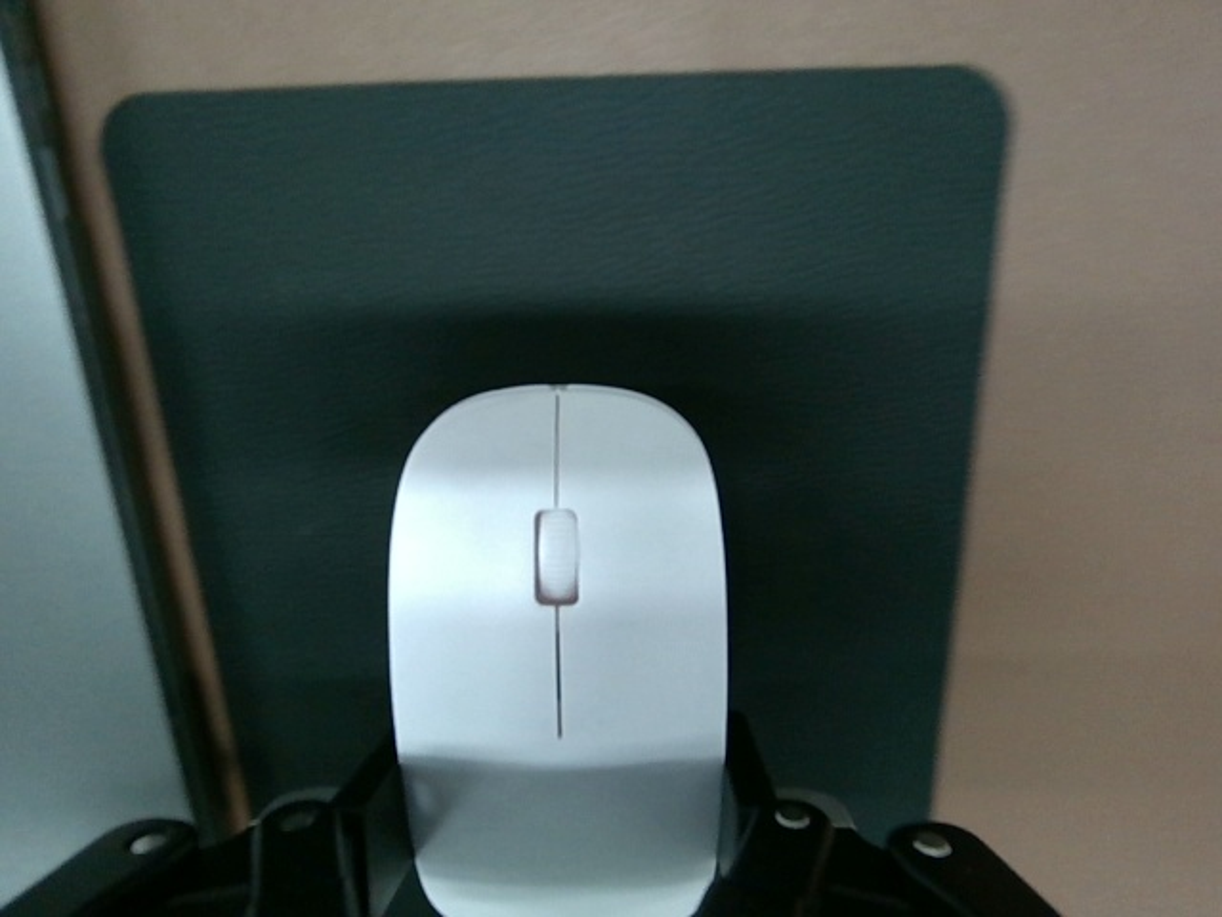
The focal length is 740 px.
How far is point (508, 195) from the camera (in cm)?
13.4
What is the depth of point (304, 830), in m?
0.111
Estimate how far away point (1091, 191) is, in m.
0.135
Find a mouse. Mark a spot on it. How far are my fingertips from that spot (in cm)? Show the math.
Where the fingertips would meet: at (570, 746), depth ≈ 16.4 cm
Mouse: at (558, 591), depth ≈ 12.5 cm
Forward = object depth − fingertip depth = 12.5 − 16.4 = -3.9 cm
Right of the fingertips ≈ 0.0 cm
Down from the fingertips ≈ -4.1 cm
Straight-line distance = √(forward² + right² + down²) = √((-3.9)² + 0.0² + (-4.1)²) = 5.7 cm
